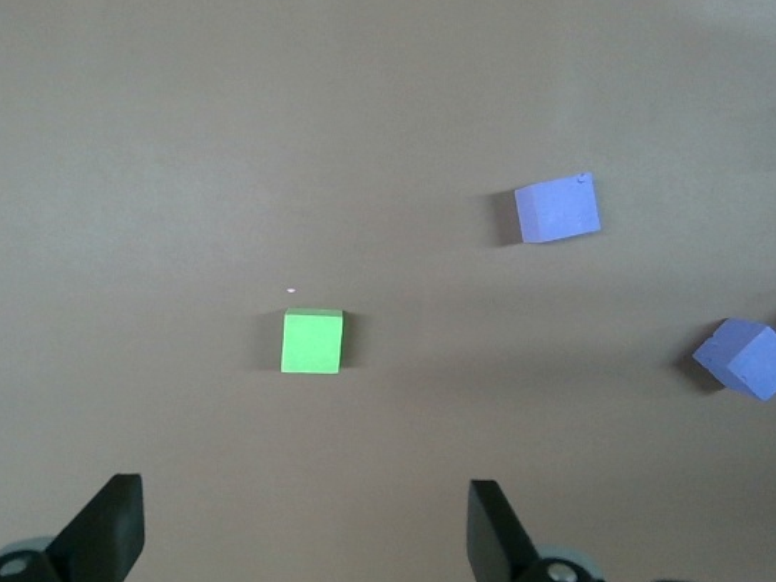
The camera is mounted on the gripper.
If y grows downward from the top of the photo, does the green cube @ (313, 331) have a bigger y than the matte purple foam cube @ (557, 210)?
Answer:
yes
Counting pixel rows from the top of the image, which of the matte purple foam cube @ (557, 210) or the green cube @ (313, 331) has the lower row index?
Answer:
the matte purple foam cube
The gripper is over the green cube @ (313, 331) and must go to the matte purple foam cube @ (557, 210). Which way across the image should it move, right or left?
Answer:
right
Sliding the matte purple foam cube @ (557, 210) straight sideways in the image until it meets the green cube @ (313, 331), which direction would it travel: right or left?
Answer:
left
